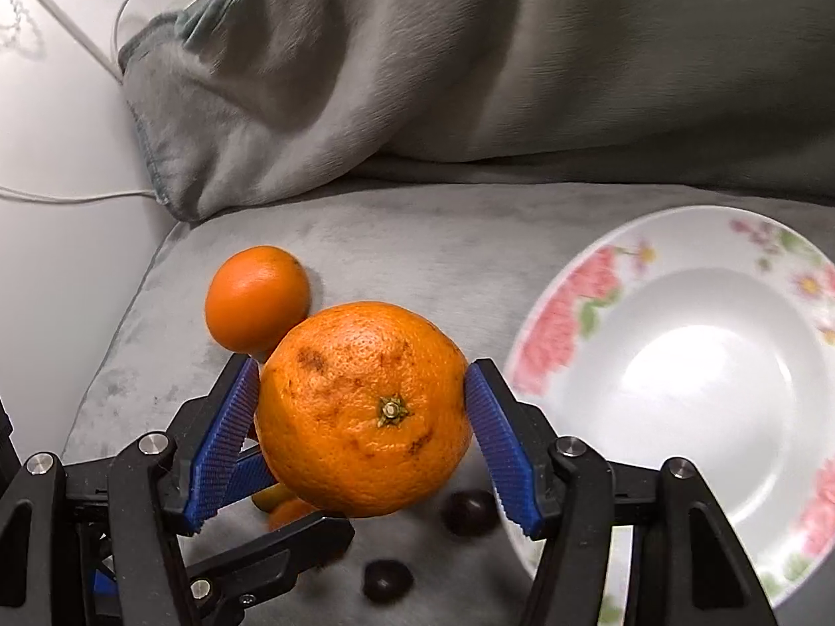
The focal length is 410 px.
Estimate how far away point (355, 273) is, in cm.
26.9
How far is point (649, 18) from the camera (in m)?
0.112
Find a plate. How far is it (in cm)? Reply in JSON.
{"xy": [702, 334], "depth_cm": 13.0}
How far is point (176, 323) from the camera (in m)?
0.350
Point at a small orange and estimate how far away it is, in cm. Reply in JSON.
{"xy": [259, 292], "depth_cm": 24.1}
